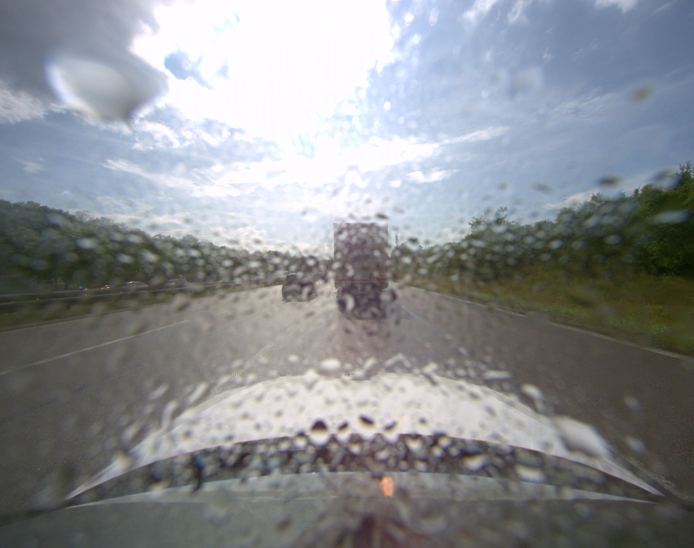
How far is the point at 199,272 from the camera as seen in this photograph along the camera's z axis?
6864 centimetres

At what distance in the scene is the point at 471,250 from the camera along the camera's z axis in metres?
29.1

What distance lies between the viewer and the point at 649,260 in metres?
12.0

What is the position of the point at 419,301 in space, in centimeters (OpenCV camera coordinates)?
(361, 136, 1323)

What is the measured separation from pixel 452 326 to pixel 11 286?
229 ft

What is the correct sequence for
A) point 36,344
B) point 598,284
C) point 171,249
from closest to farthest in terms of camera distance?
1. point 36,344
2. point 598,284
3. point 171,249

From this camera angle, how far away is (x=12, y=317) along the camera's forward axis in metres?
8.64

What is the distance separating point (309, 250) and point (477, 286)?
1912 cm

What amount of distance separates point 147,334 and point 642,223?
19202mm

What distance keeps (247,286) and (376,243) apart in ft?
74.1

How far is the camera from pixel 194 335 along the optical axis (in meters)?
6.78

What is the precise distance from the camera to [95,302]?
11.5 meters

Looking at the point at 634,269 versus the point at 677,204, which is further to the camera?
the point at 634,269

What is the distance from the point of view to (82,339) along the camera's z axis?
6557 mm

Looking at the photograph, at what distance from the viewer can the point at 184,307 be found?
12622 mm

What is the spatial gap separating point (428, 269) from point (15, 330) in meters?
50.5

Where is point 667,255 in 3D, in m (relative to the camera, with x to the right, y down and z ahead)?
(13.71, -0.76, 11.14)

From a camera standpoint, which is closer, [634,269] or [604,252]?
[634,269]

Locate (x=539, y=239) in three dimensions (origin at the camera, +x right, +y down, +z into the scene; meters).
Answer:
(16.52, -2.94, 22.53)

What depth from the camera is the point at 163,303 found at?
14546 mm

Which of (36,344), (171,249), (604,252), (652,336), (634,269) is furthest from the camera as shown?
(171,249)

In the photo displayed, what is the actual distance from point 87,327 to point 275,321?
211 inches

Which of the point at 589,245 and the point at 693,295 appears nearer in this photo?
the point at 693,295
